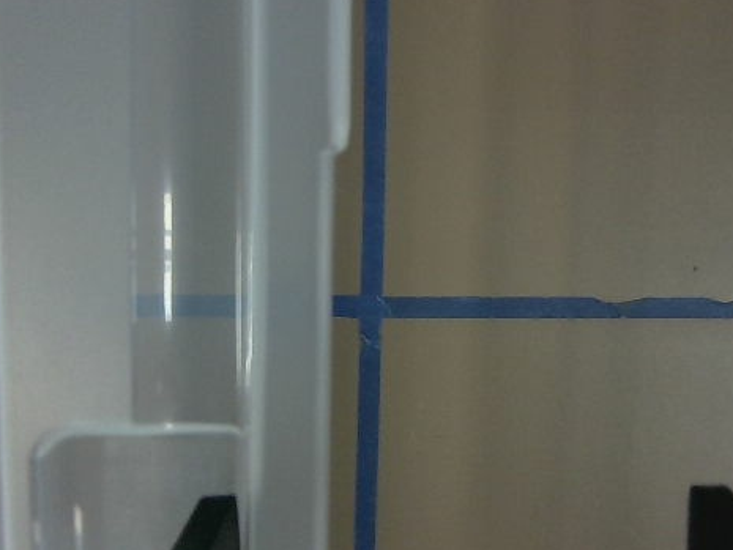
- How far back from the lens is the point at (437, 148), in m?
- 0.316 metres
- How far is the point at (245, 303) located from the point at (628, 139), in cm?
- 18.4 centimetres
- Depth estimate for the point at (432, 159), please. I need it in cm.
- 31.6 centimetres
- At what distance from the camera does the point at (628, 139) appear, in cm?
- 31.8 centimetres
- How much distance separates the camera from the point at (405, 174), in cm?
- 31.7 centimetres
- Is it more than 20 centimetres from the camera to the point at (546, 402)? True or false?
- true
